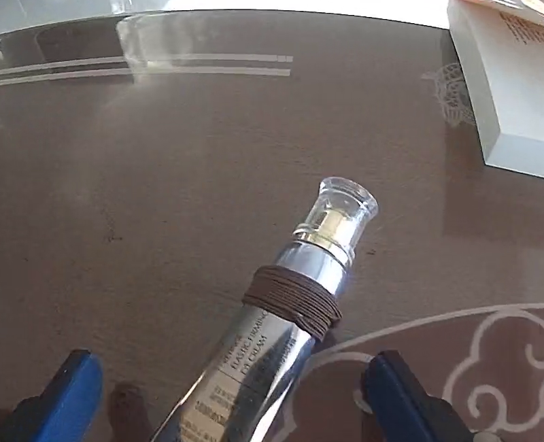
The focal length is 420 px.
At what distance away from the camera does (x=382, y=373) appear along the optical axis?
10.2 centimetres

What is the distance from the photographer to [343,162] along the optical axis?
0.172m

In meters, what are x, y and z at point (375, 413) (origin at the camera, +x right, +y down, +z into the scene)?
(0.029, 0.052, 0.105)

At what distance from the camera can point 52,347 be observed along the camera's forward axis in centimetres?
12.8

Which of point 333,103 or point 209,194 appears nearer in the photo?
point 209,194

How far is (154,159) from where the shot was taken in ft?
0.582

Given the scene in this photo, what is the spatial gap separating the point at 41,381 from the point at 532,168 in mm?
216

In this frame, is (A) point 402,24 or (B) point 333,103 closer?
(B) point 333,103

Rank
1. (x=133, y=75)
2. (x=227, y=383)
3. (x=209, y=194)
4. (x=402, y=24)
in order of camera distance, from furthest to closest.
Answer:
1. (x=402, y=24)
2. (x=133, y=75)
3. (x=209, y=194)
4. (x=227, y=383)

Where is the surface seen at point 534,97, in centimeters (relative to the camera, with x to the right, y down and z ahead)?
(12.4, -5.9, 16.2)

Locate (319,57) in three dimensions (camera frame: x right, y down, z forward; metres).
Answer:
(0.027, -0.089, 0.217)

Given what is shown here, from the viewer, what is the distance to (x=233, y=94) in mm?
201

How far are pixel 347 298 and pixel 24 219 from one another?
138mm

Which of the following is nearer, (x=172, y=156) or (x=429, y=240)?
(x=429, y=240)

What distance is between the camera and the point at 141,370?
0.124 metres

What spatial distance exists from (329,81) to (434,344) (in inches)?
5.39

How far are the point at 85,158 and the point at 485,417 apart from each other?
19.4 centimetres

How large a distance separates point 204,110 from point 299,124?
46 mm

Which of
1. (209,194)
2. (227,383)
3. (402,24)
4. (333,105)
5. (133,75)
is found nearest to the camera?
(227,383)

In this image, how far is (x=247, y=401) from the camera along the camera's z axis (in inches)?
4.08

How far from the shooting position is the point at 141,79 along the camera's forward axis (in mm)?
213

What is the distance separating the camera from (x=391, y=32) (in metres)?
0.233

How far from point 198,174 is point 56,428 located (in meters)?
0.117
